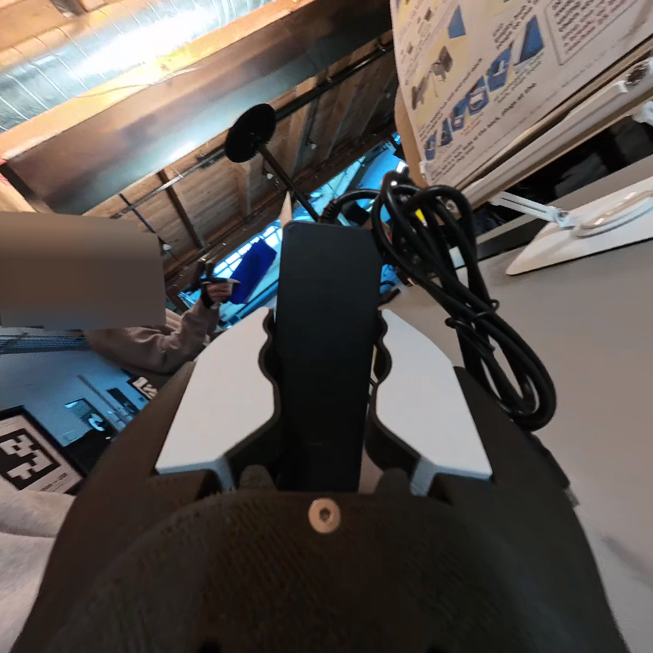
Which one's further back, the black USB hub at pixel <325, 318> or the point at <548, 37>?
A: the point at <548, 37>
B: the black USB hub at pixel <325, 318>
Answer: A
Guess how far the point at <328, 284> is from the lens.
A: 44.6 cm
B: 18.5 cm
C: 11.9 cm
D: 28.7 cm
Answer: C
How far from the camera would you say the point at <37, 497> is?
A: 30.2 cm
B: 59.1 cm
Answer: A
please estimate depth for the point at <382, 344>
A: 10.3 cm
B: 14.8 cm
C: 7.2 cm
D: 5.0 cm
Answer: A
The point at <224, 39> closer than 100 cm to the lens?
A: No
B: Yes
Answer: A
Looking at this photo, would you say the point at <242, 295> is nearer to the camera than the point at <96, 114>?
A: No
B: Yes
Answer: B
